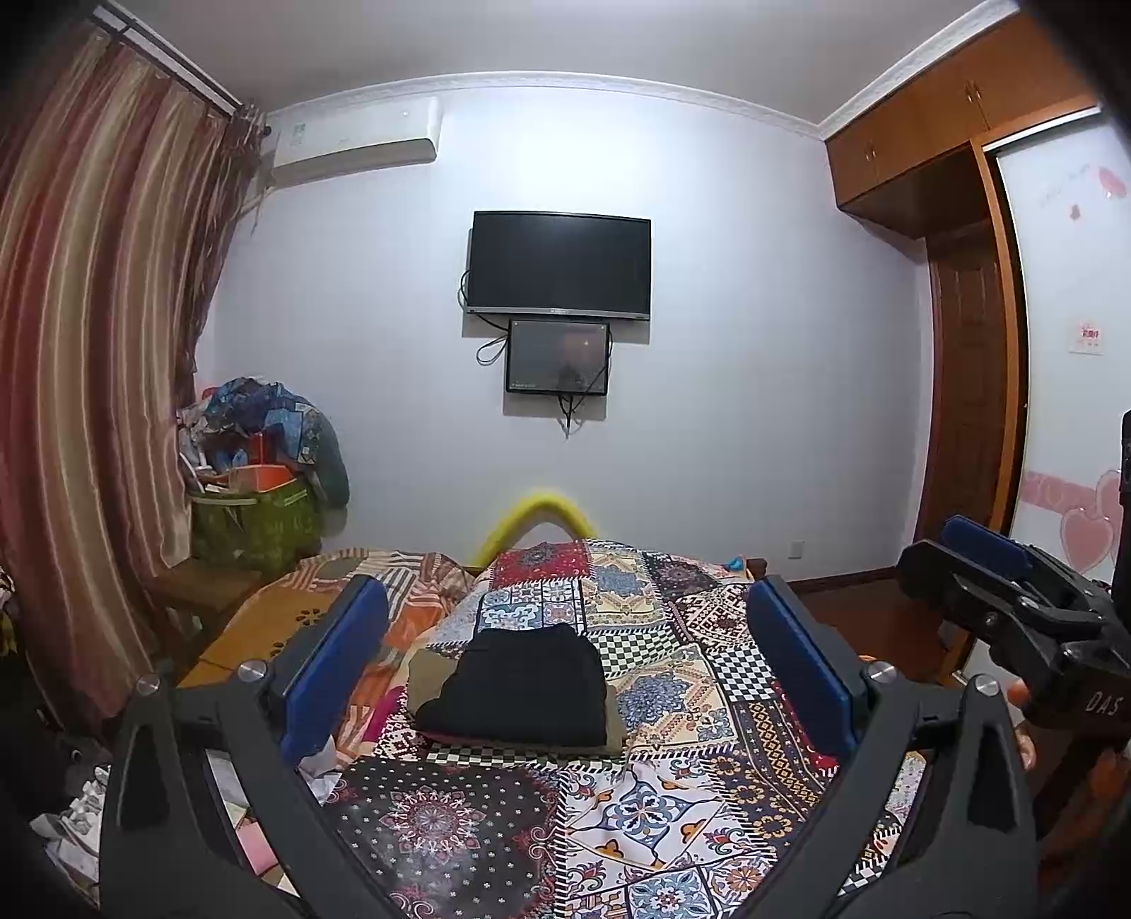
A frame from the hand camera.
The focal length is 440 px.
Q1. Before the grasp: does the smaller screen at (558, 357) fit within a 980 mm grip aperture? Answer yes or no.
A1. yes

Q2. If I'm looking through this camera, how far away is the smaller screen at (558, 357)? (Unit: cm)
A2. That's 165 cm.

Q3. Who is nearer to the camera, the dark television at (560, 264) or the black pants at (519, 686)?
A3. The black pants, by the look of it.

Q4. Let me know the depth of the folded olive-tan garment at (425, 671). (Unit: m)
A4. Approximately 0.61 m.

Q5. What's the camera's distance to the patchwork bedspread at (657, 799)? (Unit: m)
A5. I'd say 0.37 m.

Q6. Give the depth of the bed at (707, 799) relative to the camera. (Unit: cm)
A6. Depth: 36 cm.

